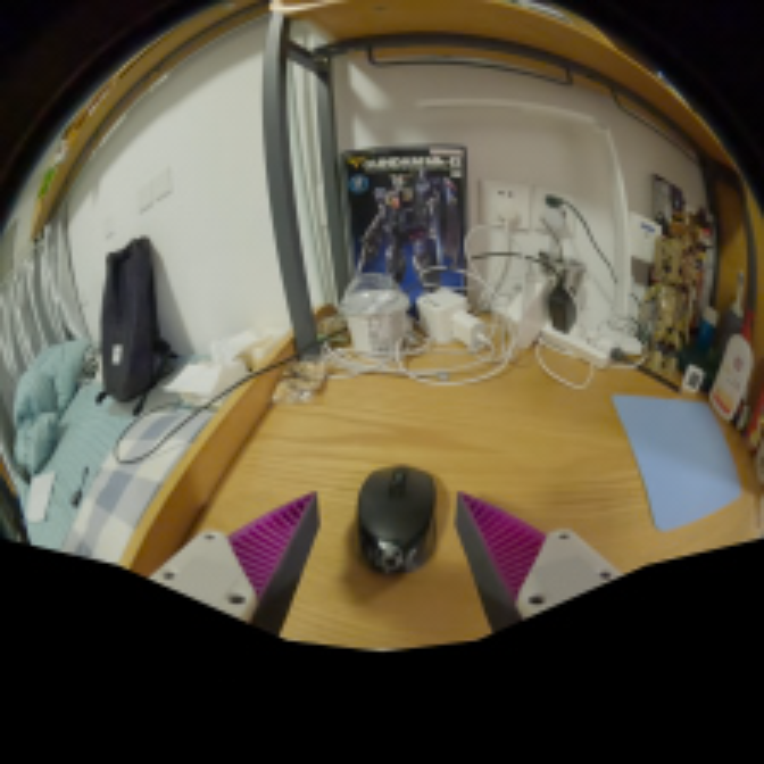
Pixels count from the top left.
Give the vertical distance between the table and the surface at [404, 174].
The surface at [404, 174] is 0.256 meters above the table.

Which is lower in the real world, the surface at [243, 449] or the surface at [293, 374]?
The one that's lower is the surface at [243, 449].

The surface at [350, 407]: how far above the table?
Relative to the table, the height of the surface at [350, 407] is 0.000 meters.

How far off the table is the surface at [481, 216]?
The surface at [481, 216] is 0.180 meters above the table.

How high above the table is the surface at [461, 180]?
Measured up from the table, the surface at [461, 180] is at 0.244 meters.

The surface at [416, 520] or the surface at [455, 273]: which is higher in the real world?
Of the surface at [416, 520] and the surface at [455, 273], the surface at [455, 273] is higher.

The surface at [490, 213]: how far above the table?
Relative to the table, the height of the surface at [490, 213] is 0.187 meters.

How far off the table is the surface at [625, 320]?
The surface at [625, 320] is 0.042 meters above the table.

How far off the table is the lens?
The camera is 0.228 meters above the table.

